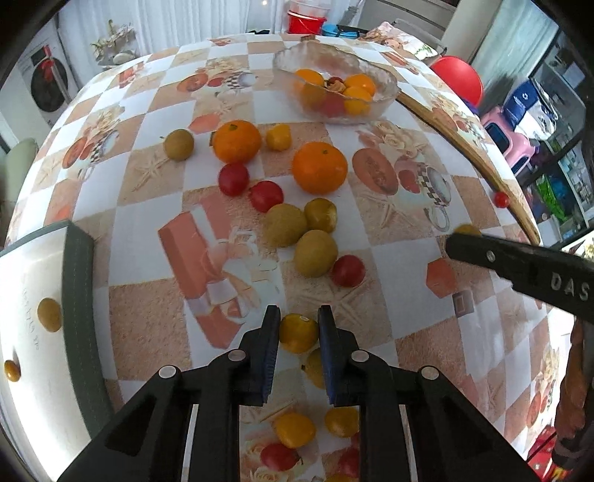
Query: So how far away from us is the spot at [437, 221] in this picture? I need it in centimetres.
Result: 17.1 cm.
Query: What is the true 3D distance from the spot at [250, 337] to the spot at [459, 164]? I need it in centimetres.
Result: 27.8 cm.
Query: Estimate how far from the lens the spot at [254, 343] is. I need it in centimetres.
Result: 8.9 cm.
Query: The spot at [238, 401] and the spot at [459, 164]: which is further from the camera?
Result: The spot at [459, 164].
Query: Camera-to-spot at [124, 355] range? I need it in centimetres.
Result: 10.7 cm.
